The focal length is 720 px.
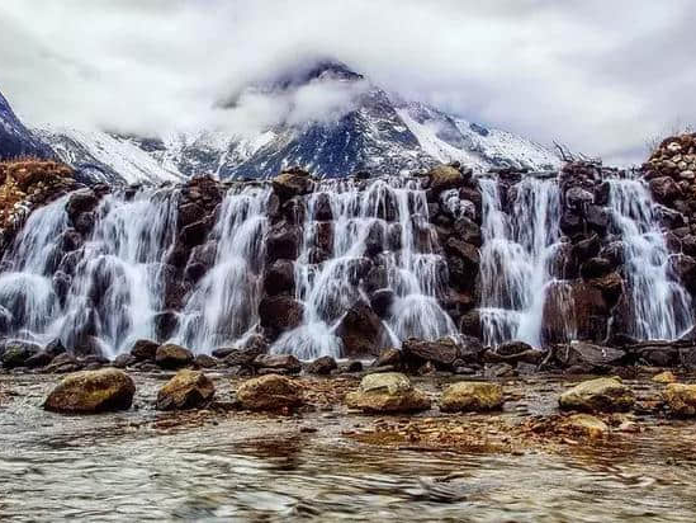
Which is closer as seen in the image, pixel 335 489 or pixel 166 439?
pixel 335 489

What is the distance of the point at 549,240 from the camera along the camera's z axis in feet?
88.6

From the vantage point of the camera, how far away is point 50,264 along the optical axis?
28.5m

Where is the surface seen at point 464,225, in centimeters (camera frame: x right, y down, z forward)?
(432, -134, 2665)

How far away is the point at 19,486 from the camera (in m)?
5.61

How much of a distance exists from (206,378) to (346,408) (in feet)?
7.91

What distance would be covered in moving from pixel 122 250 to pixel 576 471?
2536cm

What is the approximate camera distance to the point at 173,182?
34984 mm

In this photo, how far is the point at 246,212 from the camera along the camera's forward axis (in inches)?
1142

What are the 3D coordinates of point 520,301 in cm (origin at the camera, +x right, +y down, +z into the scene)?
(594, 138, 2483)

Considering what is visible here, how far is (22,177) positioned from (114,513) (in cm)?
3187

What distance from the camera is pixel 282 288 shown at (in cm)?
2511

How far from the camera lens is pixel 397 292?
24759 millimetres

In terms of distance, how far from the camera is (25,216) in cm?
3080

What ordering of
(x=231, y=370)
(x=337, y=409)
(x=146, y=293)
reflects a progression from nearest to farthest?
(x=337, y=409) → (x=231, y=370) → (x=146, y=293)

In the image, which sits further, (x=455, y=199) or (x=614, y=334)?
(x=455, y=199)

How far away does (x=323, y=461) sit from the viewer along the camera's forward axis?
684 centimetres

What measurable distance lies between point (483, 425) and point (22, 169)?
99.4ft

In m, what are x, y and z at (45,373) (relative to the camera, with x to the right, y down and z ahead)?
(-7.94, 2.94, 18.72)

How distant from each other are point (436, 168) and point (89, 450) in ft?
76.3

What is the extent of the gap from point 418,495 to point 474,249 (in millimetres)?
21093

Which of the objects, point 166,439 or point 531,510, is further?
point 166,439

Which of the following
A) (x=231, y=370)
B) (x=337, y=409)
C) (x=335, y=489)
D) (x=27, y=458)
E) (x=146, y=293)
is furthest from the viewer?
(x=146, y=293)
